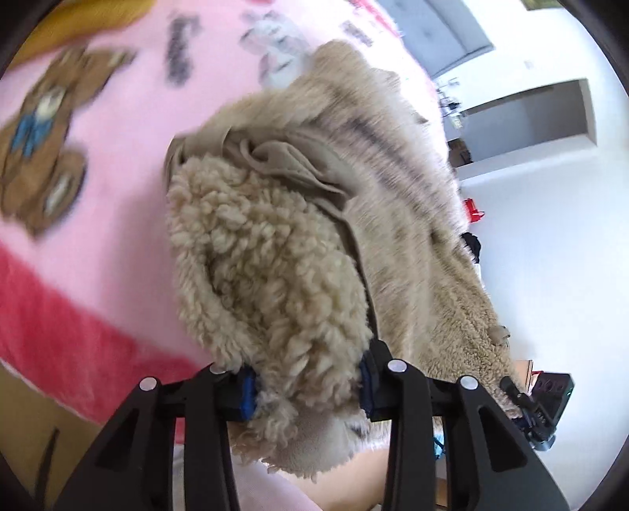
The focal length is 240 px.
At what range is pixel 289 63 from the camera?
304mm

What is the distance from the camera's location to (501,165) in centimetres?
201.9

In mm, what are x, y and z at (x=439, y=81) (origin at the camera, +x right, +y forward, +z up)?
(976, 1306, 1420)

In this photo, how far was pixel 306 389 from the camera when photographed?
8.2cm

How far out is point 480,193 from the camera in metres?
2.219

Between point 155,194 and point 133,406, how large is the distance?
7.46 inches

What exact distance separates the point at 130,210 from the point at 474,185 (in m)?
3.103

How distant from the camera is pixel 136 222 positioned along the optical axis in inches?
6.64

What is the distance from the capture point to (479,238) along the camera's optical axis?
200.0cm

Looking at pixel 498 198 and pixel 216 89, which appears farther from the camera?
pixel 498 198

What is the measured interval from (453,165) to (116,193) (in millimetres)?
3421

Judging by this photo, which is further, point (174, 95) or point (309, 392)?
point (174, 95)

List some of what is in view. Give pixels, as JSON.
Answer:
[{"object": "pink cartoon blanket", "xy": [98, 137]}, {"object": "doorway", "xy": [530, 114]}, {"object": "beige sherpa fleece coat", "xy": [274, 267]}]

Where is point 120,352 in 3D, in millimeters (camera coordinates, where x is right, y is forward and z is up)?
(-157, 145, -71)

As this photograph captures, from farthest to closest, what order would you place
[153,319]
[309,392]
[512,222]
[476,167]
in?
[476,167] → [512,222] → [153,319] → [309,392]

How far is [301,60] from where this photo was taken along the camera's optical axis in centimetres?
32.6

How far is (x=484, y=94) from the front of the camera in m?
1.321

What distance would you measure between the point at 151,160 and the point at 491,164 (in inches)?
124.77
